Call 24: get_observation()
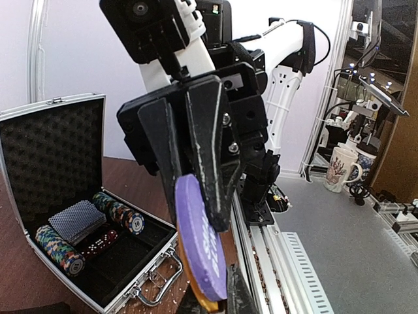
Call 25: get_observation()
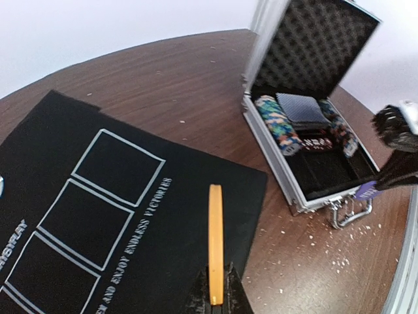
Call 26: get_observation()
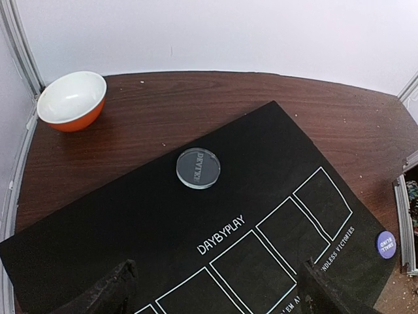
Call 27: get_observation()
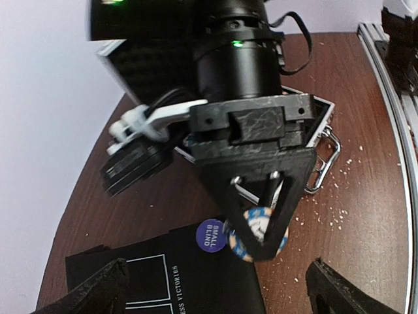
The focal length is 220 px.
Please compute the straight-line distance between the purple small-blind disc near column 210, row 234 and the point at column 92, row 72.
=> 0.563 m
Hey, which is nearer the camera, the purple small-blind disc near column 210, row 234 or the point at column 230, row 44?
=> It looks like the point at column 230, row 44 is nearer.
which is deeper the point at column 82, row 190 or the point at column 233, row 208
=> The point at column 82, row 190 is farther.
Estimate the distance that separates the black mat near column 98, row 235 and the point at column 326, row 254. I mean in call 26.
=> roughly 0.301 m
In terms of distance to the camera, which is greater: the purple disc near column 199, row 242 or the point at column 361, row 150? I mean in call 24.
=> It would be the point at column 361, row 150.
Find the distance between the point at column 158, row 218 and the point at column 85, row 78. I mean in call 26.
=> About 0.253 m, straight-line.
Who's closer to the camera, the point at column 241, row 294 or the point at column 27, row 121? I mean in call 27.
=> That would be the point at column 241, row 294.
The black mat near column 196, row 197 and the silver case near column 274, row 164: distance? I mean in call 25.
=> Roughly 0.120 m.
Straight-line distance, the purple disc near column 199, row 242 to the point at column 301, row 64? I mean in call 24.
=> About 0.450 m.
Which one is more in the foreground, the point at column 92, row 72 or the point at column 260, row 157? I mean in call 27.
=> The point at column 260, row 157 sits closer.
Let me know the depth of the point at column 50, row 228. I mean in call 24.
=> About 0.293 m from the camera.
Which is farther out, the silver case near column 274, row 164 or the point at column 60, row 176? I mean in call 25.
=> the silver case near column 274, row 164
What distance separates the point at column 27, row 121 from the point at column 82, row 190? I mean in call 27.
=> I get 0.221 m.
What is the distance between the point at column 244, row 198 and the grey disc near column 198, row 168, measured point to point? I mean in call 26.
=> Best guess: 0.075 m.
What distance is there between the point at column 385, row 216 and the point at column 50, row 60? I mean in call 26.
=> roughly 0.725 m
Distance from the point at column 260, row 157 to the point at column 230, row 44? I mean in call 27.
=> That's roughly 0.071 m.
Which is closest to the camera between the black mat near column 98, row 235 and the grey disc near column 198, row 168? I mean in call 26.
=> Going with the black mat.
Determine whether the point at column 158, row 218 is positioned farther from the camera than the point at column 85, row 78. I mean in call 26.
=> nope
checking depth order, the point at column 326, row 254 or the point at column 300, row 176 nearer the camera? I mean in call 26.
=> The closer one is the point at column 326, row 254.
